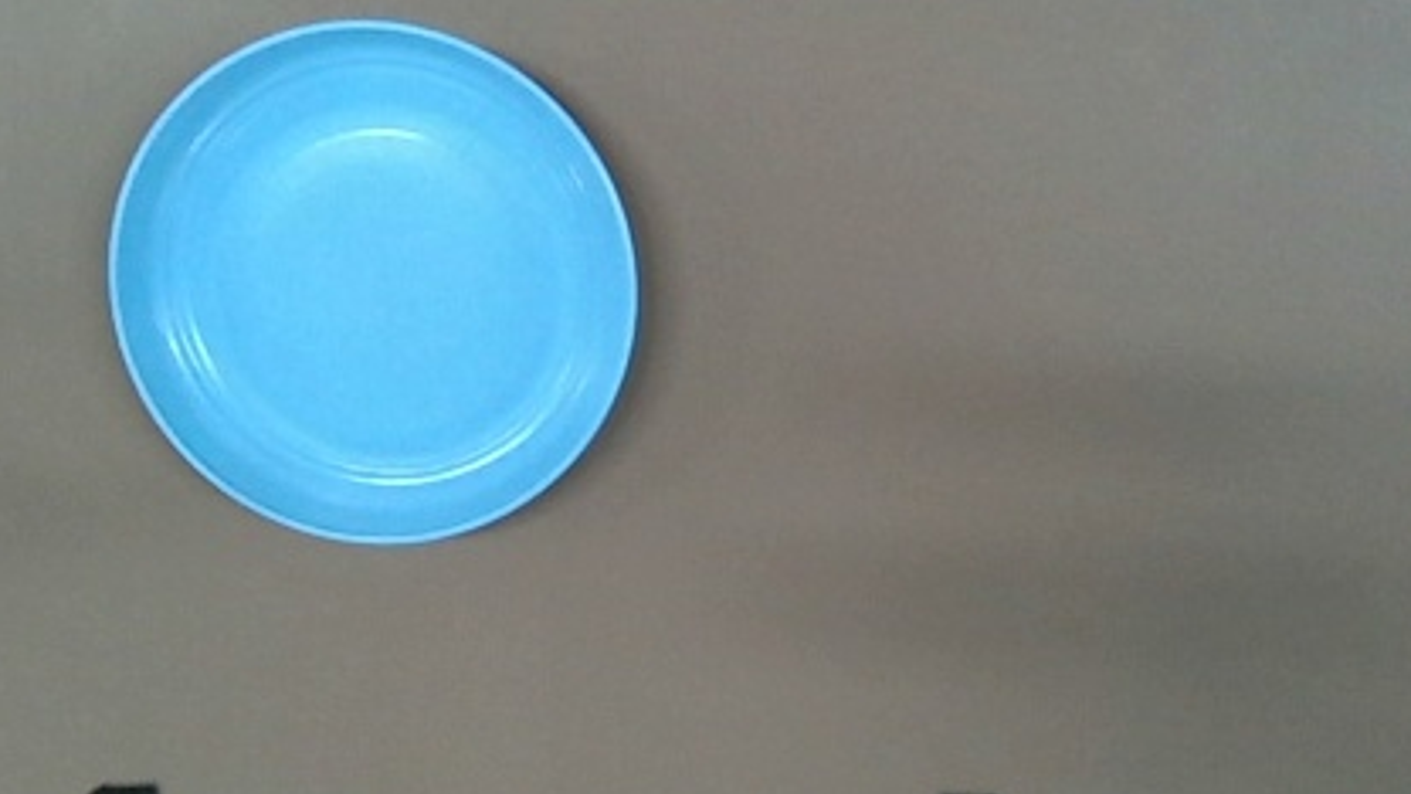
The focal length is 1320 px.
In this image, the depth of the blue plate at (374, 279) is roughly 51.1 cm.
The breadth of the blue plate at (374, 279) is about 20.1 cm.
